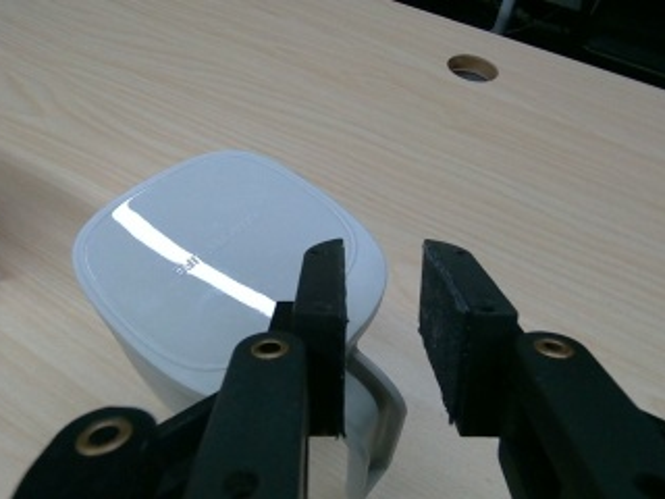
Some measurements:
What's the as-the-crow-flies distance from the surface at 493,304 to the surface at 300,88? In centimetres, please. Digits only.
35.0

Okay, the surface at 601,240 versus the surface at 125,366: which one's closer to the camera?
surface at 125,366

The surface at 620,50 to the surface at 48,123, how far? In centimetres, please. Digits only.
104.7

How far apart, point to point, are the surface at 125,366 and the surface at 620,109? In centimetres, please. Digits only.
44.8

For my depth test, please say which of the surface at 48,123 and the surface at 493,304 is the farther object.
surface at 48,123

